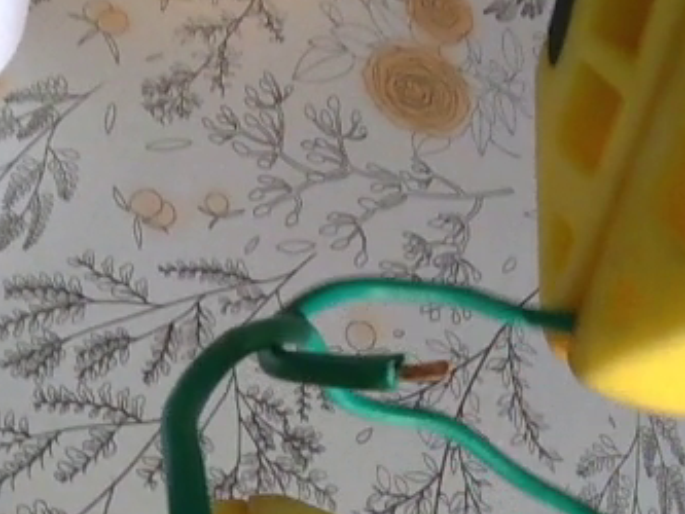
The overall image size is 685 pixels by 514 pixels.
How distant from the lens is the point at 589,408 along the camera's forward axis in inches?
9.53

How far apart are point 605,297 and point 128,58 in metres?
0.189

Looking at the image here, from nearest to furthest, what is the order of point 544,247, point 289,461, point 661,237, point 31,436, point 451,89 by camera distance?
point 661,237, point 544,247, point 31,436, point 289,461, point 451,89

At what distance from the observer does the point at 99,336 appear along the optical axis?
7.71 inches

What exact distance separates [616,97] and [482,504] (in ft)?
0.480

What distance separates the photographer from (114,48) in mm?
238

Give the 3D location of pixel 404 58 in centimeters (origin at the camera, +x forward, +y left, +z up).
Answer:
(28.2, -2.1, 6.9)

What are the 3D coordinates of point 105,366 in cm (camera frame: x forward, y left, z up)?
(19.3, 5.9, -2.7)

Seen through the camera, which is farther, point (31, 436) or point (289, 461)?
point (289, 461)

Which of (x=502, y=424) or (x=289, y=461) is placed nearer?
(x=289, y=461)

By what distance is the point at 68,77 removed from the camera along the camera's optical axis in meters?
0.227

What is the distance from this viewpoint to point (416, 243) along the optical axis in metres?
0.246

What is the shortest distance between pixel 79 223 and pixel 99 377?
0.142ft

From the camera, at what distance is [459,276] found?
247 mm

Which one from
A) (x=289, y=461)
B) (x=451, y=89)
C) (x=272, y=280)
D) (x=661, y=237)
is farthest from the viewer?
(x=451, y=89)

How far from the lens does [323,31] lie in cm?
27.4

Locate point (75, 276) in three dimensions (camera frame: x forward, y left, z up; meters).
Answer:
(0.200, 0.069, -0.005)

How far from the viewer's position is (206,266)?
21.6 centimetres

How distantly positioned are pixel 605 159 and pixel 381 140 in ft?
0.571

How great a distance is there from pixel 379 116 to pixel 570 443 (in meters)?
0.115

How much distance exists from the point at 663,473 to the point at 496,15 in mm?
171

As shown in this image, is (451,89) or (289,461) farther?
(451,89)

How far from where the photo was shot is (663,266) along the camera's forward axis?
78 millimetres
